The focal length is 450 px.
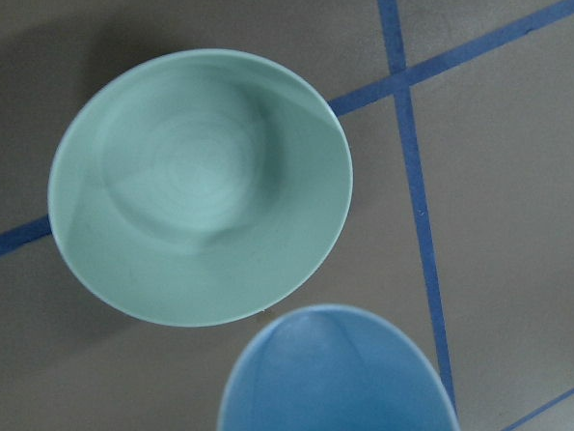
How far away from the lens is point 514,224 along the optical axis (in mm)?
307

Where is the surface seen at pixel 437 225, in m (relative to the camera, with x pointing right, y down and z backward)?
(0.096, 0.006, -0.283)

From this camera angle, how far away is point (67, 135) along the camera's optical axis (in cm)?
14.5

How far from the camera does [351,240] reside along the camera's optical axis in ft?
0.87

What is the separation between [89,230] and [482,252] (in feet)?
0.83

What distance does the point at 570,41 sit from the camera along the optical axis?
25.3 centimetres

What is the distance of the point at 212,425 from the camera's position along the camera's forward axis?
0.970ft

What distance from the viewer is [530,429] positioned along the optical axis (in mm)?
456

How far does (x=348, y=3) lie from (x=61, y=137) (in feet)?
0.46

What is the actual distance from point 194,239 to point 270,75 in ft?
0.31

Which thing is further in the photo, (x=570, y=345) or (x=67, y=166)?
(x=570, y=345)

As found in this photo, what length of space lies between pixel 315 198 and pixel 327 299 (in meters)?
0.09

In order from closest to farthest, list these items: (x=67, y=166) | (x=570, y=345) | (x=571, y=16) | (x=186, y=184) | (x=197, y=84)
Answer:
(x=67, y=166)
(x=197, y=84)
(x=186, y=184)
(x=571, y=16)
(x=570, y=345)

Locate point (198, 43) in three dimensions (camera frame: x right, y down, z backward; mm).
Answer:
(-37, -72, -188)

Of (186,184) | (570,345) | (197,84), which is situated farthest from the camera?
(570,345)

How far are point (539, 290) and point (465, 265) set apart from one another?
0.302 feet

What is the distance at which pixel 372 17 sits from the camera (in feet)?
0.69

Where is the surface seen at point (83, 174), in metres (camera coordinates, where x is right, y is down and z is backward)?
(-0.082, -0.016, -0.180)

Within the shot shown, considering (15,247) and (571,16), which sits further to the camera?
(571,16)

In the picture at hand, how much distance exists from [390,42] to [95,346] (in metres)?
0.22

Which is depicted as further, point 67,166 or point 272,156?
point 272,156

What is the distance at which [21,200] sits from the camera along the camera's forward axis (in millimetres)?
193

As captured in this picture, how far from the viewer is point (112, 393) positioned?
0.840 ft
